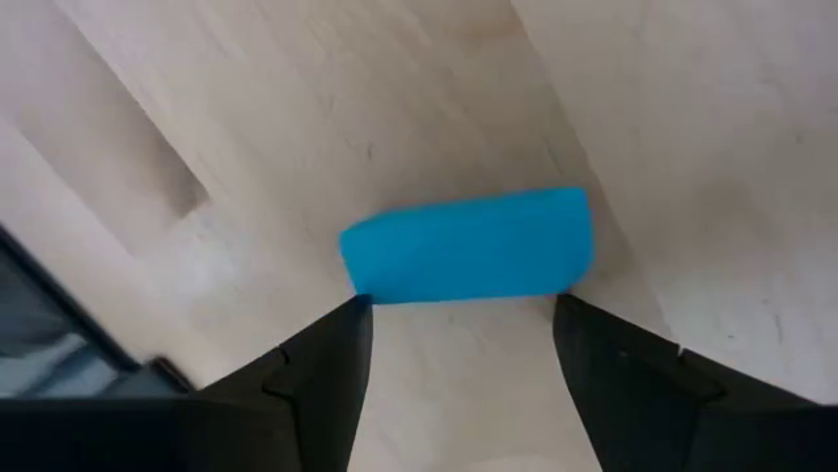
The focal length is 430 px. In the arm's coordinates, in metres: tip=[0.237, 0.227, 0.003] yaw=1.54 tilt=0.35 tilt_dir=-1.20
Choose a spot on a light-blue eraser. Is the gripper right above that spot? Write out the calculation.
Light-blue eraser: pixel (466, 245)
Going straight down, the gripper lands at: (472, 291)
Offset right in the picture ~ 0.000 m
Offset up in the picture ~ 0.021 m
Picture right, in the arm's axes = (cos(yaw), sin(yaw)) = (cos(1.54), sin(1.54)) = (0.031, 1.000)
Picture up, in the arm's axes = (-sin(yaw), cos(yaw)) = (-1.000, 0.031)
Move = offset right * picture right + offset up * picture up = 0.000 * (0.031, 1.000) + 0.021 * (-1.000, 0.031) = (-0.021, 0.001) m
Target = tip + move = (0.237, 0.227) + (-0.021, 0.001) = (0.216, 0.228) m
Distance to move = sqrt((-0.021)**2 + 0.001**2) = 0.021 m
Lined up (within 0.02 m)? 0.021 >= 0.02, so no
